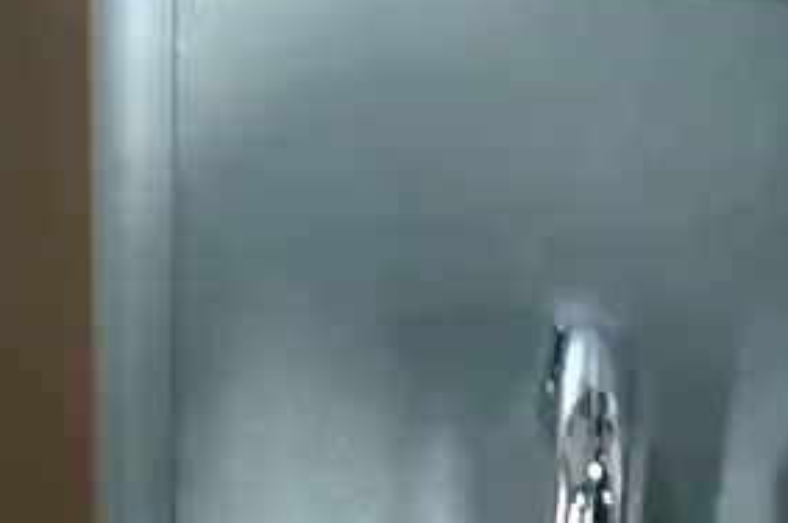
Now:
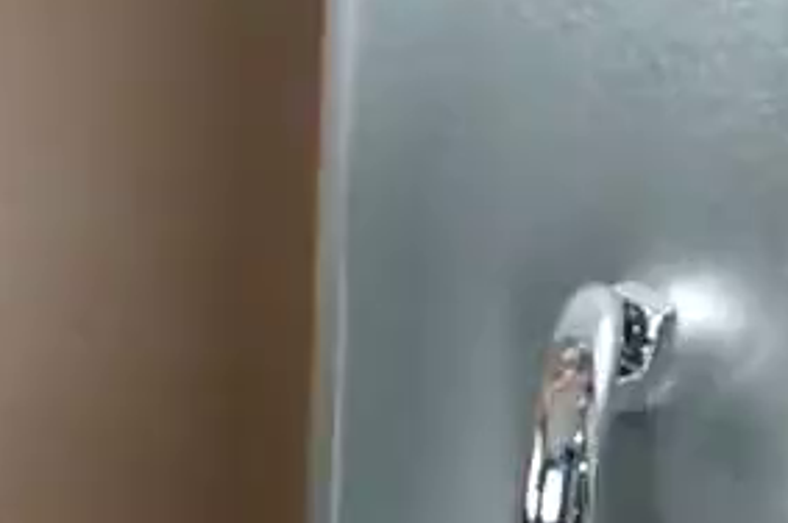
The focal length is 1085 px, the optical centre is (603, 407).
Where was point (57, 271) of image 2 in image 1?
out of view
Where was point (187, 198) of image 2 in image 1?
out of view
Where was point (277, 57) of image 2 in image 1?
[7, 76]
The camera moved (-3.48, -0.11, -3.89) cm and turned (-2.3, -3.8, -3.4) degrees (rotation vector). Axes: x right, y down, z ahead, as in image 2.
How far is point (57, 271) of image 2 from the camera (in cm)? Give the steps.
Same point in image 1: out of view, so can't triangulate
Depth by eye ≈ 35.5 cm
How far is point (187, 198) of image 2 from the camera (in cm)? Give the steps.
Same point in image 1: out of view, so can't triangulate
Depth by eye ≈ 35.1 cm
